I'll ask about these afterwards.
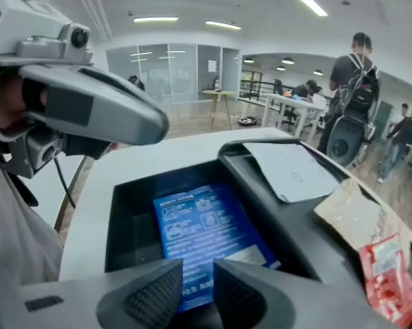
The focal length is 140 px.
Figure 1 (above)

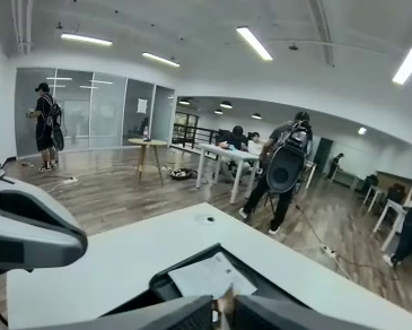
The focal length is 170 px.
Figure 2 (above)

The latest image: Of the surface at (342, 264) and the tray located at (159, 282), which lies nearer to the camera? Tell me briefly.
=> That would be the tray located at (159, 282).
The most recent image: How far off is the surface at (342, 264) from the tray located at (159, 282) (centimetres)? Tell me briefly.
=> The distance is about 217.7 centimetres.
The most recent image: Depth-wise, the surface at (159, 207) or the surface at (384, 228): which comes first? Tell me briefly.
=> Looks like the surface at (159, 207).
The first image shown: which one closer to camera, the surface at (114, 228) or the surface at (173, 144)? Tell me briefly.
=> The surface at (114, 228), I think.
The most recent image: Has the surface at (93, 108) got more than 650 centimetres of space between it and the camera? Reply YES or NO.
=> NO
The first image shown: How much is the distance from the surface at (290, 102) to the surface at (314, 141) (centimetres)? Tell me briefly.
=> Around 118.2 centimetres.
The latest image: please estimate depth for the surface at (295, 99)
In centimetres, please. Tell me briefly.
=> 396.7 centimetres, roughly.
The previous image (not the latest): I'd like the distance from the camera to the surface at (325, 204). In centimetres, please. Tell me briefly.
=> About 8.7 centimetres from the camera.
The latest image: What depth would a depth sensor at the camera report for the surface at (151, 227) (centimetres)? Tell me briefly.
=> About 42.3 centimetres.
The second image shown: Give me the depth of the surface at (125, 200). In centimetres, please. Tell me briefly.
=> The surface at (125, 200) sits about 213.4 centimetres away.
